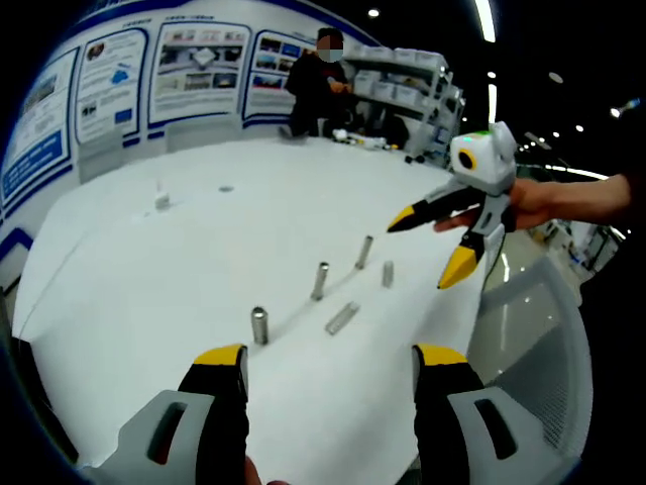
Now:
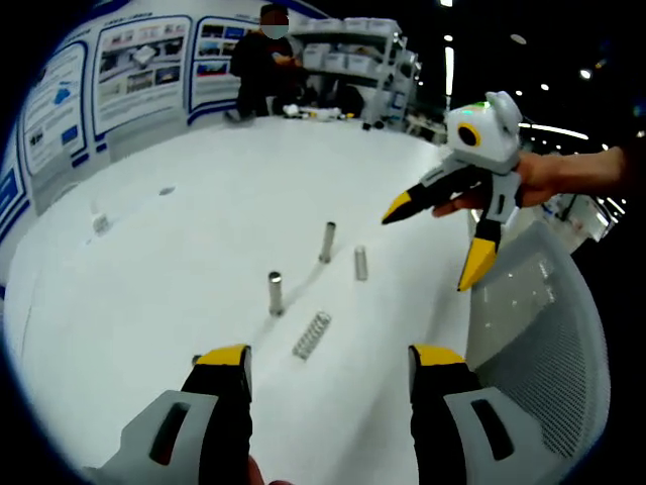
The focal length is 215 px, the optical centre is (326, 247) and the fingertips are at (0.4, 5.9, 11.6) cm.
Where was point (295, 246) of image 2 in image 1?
[336, 252]
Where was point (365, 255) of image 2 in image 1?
[393, 268]
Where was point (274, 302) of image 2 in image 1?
[316, 289]
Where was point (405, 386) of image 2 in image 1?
[409, 384]
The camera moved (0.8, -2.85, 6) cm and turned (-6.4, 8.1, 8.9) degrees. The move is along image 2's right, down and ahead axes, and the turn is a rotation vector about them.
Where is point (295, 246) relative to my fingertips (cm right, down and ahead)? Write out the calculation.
Same point in image 1: (336, 252)
Lens distortion: small
Corrected for the turn = (336, 252) rotated by (6.4, -8.1, -8.9) degrees = (304, 229)
Shift in y = 229 - 246 = -17 px
Pixels from centre = 229 - 247 = -18 px
Depth = (focal length * move down - pixels from centre * move ahead) / shift = (215 * (-2.85) - (-18) * 6) / (-17) = (-612.75 - (-108)) / (-17) = -504.75 / (-17) = 29.7 cm
Right of the camera = (x - centre x) * depth / focal length = (295 - 326) * 29.7 / 215 = -4.3 cm
Down from the camera = (y - centre y) * depth / focal length = (246 - 247) * 29.7 / 215 = -0.1 cm
Offset = (right, down, depth) - fingertips = (-4.3, -0.1, 29.7) - (0.4, 5.9, 11.6) = (-4.7, -6.0, 18.1) cm
Between the fingers? no
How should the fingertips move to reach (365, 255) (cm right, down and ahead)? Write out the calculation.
Same point in image 1: (393, 268)
Lens distortion: small
Corrected for the turn = (393, 268) rotated by (6.4, -8.1, -8.9) degrees = (361, 236)
Shift in y = 236 - 255 = -19 px
Pixels from centre = 236 - 247 = -11 px
Depth = (focal length * move down - pixels from centre * move ahead) / shift = (215 * (-2.85) - (-11) * 6) / (-19) = (-612.75 - (-66)) / (-19) = -546.75 / (-19) = 28.8 cm
Right of the camera ≈ 5.4 cm
Down from the camera ≈ 1.1 cm
Offset = (right, down, depth) - fingertips = (5.4, 1.1, 28.8) - (0.4, 5.9, 11.6) = (5.0, -4.8, 17.2) cm
Between the fingers? no
